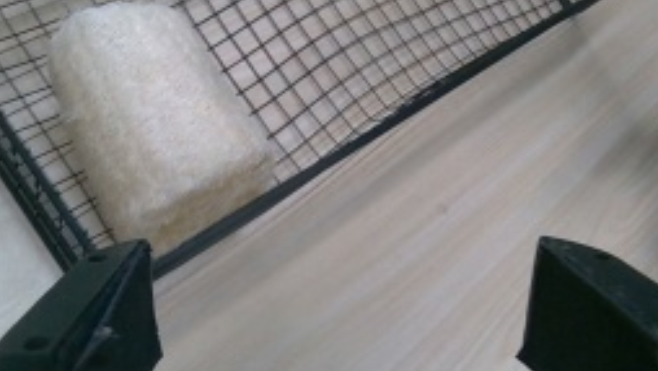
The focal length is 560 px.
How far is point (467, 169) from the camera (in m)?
0.314
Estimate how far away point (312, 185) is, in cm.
27.4
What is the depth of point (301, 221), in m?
0.266
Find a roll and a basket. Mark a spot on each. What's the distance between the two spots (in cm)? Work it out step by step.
Roll: pixel (156, 141), depth ≈ 18.1 cm
Basket: pixel (413, 45), depth ≈ 31.9 cm
Offset in the image plane ≈ 13.8 cm
Depth offset = 31.9 − 18.1 = 13.8 cm
Distance = √(offset in the image plane² + depth offset²) = √(13.8² + 13.8²) = 19.5 cm
